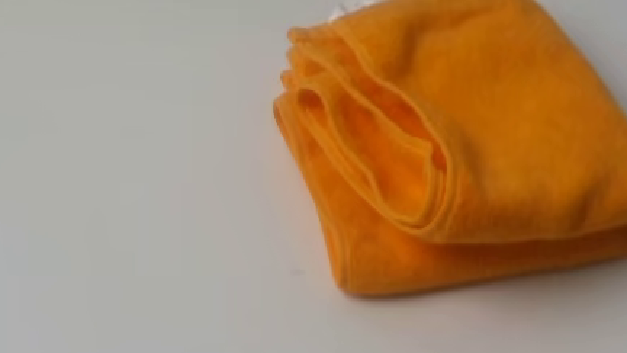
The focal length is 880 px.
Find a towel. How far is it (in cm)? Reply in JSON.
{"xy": [475, 128], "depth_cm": 45.1}
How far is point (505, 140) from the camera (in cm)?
44.5
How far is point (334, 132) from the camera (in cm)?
47.6
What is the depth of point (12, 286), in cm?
47.3
